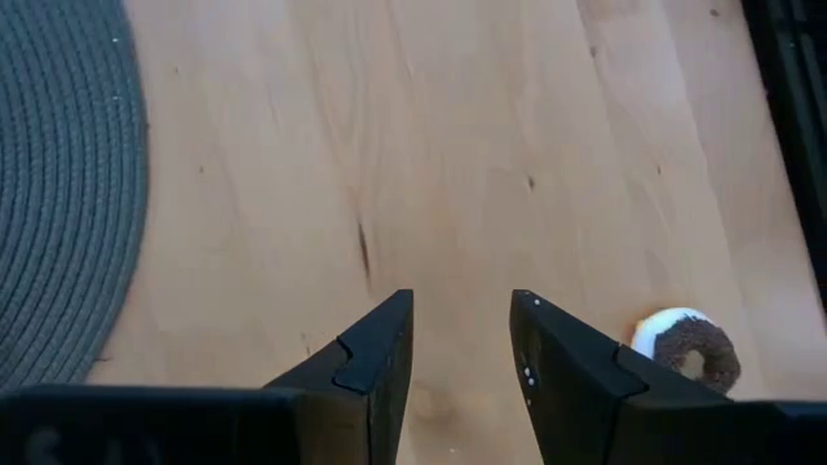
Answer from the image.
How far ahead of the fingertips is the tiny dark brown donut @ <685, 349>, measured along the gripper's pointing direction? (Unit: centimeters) 7.1
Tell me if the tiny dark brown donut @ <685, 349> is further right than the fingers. yes
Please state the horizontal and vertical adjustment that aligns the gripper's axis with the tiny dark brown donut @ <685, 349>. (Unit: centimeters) right 11.7 / down 6.2
